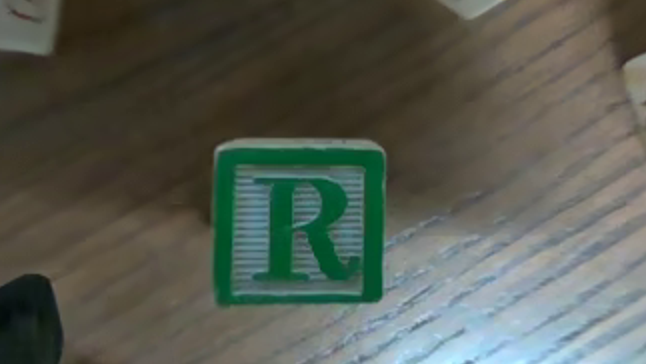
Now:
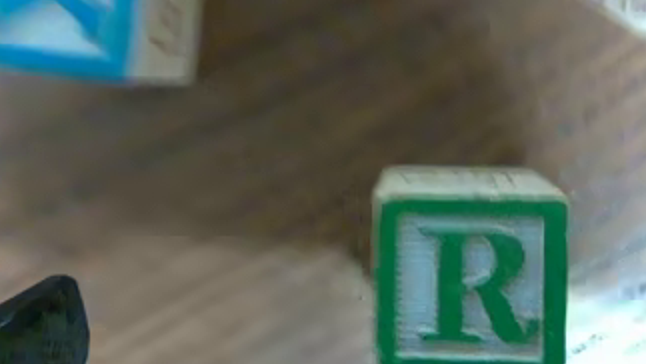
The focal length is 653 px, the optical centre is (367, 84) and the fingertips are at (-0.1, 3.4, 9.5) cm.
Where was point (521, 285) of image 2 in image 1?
[343, 227]
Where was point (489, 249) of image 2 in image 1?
[316, 195]
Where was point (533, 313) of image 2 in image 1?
[354, 252]
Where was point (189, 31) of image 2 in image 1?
[50, 5]
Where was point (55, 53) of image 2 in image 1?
out of view
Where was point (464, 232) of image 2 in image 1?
[294, 181]
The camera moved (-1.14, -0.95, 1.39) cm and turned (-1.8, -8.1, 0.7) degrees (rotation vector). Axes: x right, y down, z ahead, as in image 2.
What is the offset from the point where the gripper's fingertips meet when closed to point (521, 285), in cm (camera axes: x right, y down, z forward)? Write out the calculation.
Match in image 1: (343, 227)
Lens distortion: small
Without the rotation = (343, 227) rotated by (1.8, 8.1, -0.7) degrees = (437, 206)
Disparity in x = 437 − 521 = -84 px
Pixels from centre = 437 − 367 = 70 px
Depth = (focal length × move right − pixels from centre × move ahead) / disparity = (653 × (-1.14) − 70 × 1.39) / (-84) = (-744.42 − 97.3) / (-84) = -841.72 / (-84) = 10.0 cm
Right of the camera = (x − centre x) × depth / focal length = (521 − 367) × 10.0 / 653 = 2.4 cm
Down from the camera = (y − centre y) × depth / focal length = (285 − 84) × 10.0 / 653 = 3.1 cm
Offset = (right, down, depth) − fingertips = (2.4, 3.1, 10.0) − (-0.1, 3.4, 9.5) = (2.5, -0.3, 0.5) cm
Between the fingers? maybe
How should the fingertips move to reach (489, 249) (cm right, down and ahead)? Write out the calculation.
Match in image 1: (316, 195)
Lens distortion: small
Without the rotation = (316, 195) rotated by (1.8, 8.1, -0.7) degrees = (410, 174)
Disparity in x = 410 − 489 = -79 px
Pixels from centre = 410 − 367 = 43 px
Depth = (focal length × move right − pixels from centre × move ahead) / disparity = (653 × (-1.14) − 43 × 1.39) / (-79) = (-744.42 − 59.77) / (-79) = -804.19 / (-79) = 10.2 cm
Right of the camera = (x − centre x) × depth / focal length = (489 − 367) × 10.2 / 653 = 1.9 cm
Down from the camera = (y − centre y) × depth / focal length = (249 − 84) × 10.2 / 653 = 2.6 cm
Offset = (right, down, depth) − fingertips = (1.9, 2.6, 10.2) − (-0.1, 3.4, 9.5) = (2.0, -0.8, 0.7) cm
Between the fingers? maybe
